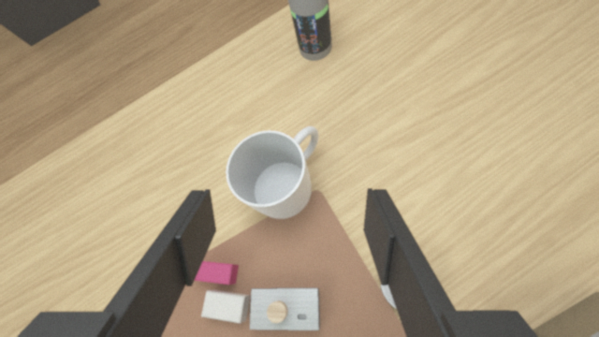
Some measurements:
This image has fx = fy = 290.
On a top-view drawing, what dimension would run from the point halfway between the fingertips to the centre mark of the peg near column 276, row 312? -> 8.3 centimetres
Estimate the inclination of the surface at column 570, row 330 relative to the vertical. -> 0 deg
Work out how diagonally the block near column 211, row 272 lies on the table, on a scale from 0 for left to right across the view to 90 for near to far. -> 6 deg
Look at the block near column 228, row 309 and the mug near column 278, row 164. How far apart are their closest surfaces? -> 9.4 centimetres
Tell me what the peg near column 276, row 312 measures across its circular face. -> 2.1 centimetres
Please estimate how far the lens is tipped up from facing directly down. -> 23 deg
